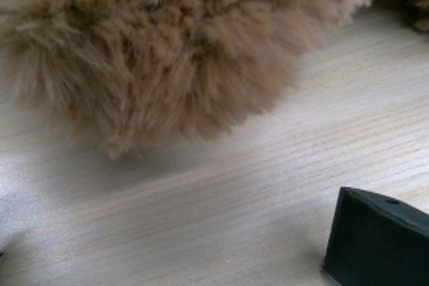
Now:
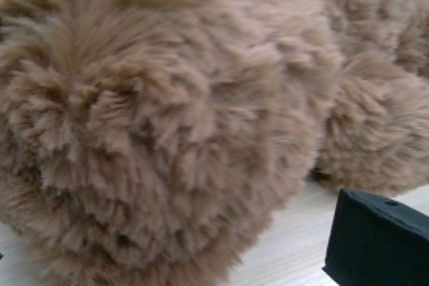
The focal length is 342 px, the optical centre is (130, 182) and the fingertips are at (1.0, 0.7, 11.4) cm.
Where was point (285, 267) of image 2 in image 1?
[363, 129]
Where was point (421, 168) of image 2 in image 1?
out of view
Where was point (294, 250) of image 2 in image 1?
[376, 109]
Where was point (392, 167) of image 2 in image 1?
out of view
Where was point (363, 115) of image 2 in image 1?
out of view
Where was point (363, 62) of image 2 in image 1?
out of view
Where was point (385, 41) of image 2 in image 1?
out of view
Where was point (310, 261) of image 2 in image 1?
[400, 121]
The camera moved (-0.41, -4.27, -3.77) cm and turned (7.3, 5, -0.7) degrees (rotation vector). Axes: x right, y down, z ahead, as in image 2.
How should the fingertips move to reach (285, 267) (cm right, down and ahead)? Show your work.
Same point in image 1: (363, 129)
Lens distortion: small
Without the rotation = (363, 129) rotated by (-7.3, -5, 0.7) degrees = (320, 177)
Shift in y = 177 - 267 = -90 px
Pixels from centre = 177 - 182 = -5 px
Depth = (focal length * move down - pixels from centre * move ahead) / shift = (342 * (-4.27) - (-5) * (-3.77)) / (-90) = (-1460.34 - 18.85) / (-90) = -1479.19 / (-90) = 16.4 cm
Right of the camera = (x - centre x) * depth / focal length = (285 - 130) * 16.4 / 342 = 7.4 cm
Down from the camera = (y - centre y) * depth / focal length = (267 - 182) * 16.4 / 342 = 4.1 cm
Offset = (right, down, depth) - fingertips = (7.4, 4.1, 16.4) - (1.0, 0.7, 11.4) = (6.4, 3.4, 5.0) cm
Would the fingertips close on that exact spot? no
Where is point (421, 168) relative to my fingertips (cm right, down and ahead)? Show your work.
Same point in image 1: out of view, so can't triangulate
Depth by eye: about 15.9 cm
Right of the camera: about 13.7 cm
Down from the camera: about -0.6 cm
Offset = (right, down, depth) - fingertips = (13.7, -0.6, 15.9) - (1.0, 0.7, 11.4) = (12.7, -1.3, 4.5) cm
Would the fingertips close on that exact spot? no
